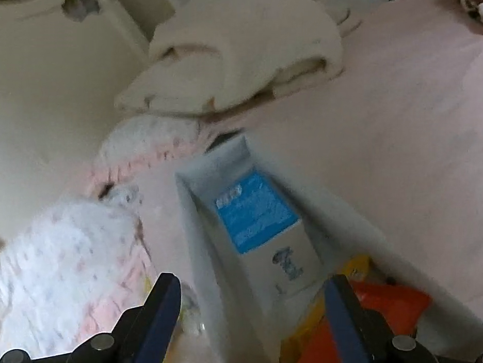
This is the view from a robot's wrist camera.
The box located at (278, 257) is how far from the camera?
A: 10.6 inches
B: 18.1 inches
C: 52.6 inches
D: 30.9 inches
A
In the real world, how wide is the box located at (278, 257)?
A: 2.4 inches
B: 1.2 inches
A
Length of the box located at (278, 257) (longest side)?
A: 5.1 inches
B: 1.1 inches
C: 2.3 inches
A
